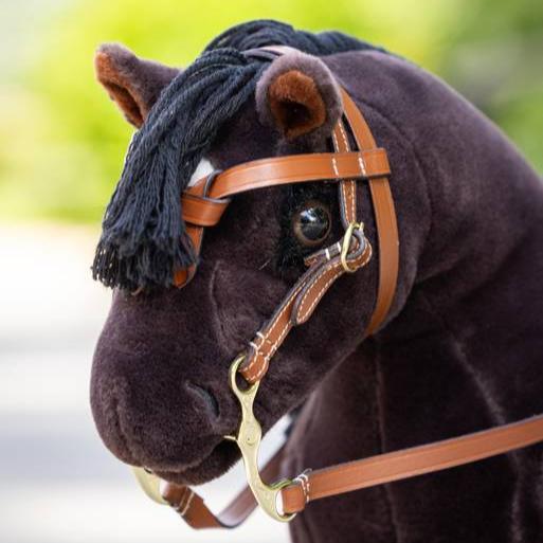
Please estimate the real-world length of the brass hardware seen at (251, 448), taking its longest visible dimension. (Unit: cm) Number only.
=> 7.2
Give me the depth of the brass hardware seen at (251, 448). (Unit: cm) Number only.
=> 70.0
